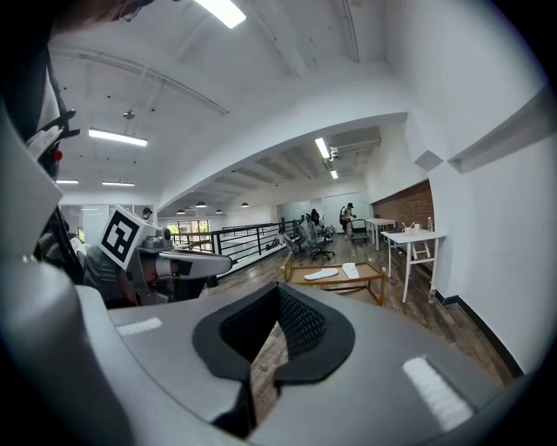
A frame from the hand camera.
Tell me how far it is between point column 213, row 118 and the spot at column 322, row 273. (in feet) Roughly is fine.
Around 12 feet
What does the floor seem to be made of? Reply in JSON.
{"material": "wood"}
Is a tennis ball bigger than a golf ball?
Yes, a tennis ball is bigger than a golf ball.
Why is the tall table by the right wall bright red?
The tall table by the right wall is white, not red.
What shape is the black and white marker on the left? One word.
Square
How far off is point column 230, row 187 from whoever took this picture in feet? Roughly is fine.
Around 18 feet
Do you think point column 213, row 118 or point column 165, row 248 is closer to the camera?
Point column 165, row 248
